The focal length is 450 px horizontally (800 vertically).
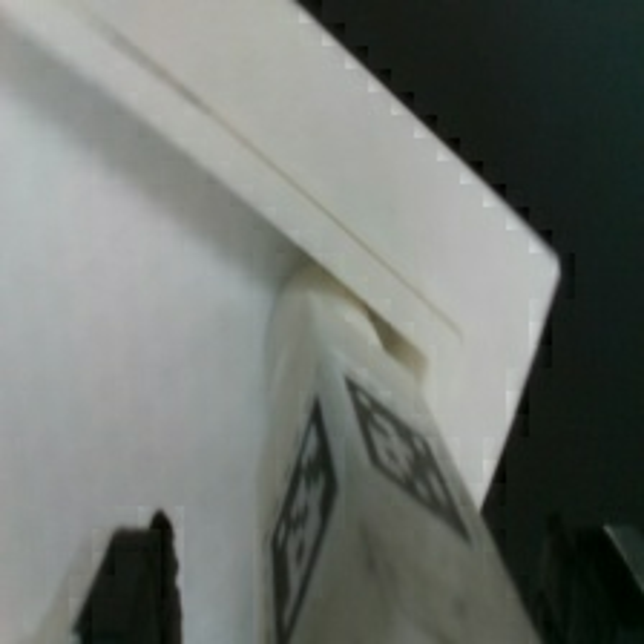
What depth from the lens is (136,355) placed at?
0.134m

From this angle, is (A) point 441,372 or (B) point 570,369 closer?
(A) point 441,372

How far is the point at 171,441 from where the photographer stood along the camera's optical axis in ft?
0.459

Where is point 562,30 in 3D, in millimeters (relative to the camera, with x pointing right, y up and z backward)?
(71, 49, -138)

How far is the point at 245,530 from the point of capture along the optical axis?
148 millimetres

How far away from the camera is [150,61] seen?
0.099 metres

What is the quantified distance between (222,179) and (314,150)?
22 mm

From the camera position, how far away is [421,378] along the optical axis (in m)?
0.120

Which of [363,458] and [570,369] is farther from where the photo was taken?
[570,369]

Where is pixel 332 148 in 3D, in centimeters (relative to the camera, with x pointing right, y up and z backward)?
(0.1, 2.2, -10.7)

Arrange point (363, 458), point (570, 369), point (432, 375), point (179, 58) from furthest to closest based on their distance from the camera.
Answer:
1. point (570, 369)
2. point (432, 375)
3. point (179, 58)
4. point (363, 458)

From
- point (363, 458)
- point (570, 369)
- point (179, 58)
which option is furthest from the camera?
point (570, 369)

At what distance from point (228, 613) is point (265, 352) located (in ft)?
0.177

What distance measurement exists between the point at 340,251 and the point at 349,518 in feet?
0.163

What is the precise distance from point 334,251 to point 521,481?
0.313 ft

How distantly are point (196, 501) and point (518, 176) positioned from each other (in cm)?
11.7

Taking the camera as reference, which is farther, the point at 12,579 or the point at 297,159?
the point at 12,579

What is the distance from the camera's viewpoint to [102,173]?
0.125 meters

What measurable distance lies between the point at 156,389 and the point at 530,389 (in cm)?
12.3

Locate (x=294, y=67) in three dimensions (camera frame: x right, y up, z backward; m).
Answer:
(-0.007, 0.032, -0.103)

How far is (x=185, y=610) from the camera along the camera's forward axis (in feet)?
0.491

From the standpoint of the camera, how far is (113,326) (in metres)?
0.132

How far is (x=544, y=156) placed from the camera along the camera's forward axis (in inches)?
5.66
